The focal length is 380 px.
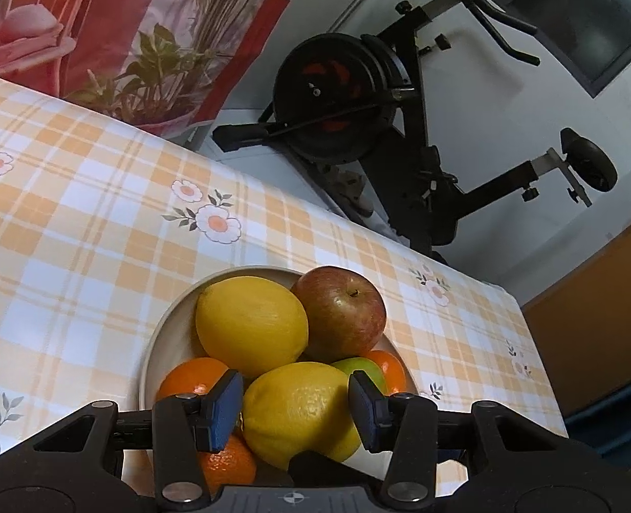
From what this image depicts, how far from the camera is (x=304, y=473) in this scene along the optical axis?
0.433 ft

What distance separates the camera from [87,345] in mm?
175

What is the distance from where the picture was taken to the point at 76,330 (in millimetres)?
175

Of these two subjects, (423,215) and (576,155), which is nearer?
(576,155)

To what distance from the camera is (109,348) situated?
0.596 feet

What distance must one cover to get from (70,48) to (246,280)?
0.49m

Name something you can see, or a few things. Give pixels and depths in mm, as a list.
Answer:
- mandarin (190, 378): 165 mm
- plate (172, 324): 190 mm
- apple (341, 314): 223 mm
- table (47, 250): 191 mm
- lemon (298, 416): 143 mm

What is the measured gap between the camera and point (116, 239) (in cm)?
22.7

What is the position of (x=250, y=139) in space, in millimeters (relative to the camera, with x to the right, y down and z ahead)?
(-231, -427, 1334)

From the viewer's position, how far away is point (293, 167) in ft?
4.69

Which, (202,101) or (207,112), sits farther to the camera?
(207,112)

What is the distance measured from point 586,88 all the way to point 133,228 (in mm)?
1459

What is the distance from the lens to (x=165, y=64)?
61.1 centimetres

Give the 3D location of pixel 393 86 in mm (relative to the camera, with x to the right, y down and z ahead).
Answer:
(247, -537, 1105)

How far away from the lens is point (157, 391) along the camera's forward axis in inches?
6.42

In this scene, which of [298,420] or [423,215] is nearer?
[298,420]

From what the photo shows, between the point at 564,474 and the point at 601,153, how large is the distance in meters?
1.04

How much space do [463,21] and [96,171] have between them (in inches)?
55.91
